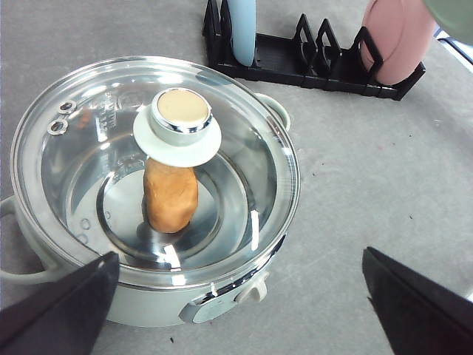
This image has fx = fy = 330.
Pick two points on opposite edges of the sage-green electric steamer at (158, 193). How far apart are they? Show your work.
Physical span ≈ 22.9 cm
Opposite edges: (13, 142), (283, 237)
Span in the image = sqrt((283 - 13)^2 + (237 - 142)^2) = 286 px
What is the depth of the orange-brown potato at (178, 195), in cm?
32.4
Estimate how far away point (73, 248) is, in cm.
23.7
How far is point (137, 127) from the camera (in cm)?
27.1
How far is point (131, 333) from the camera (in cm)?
33.8
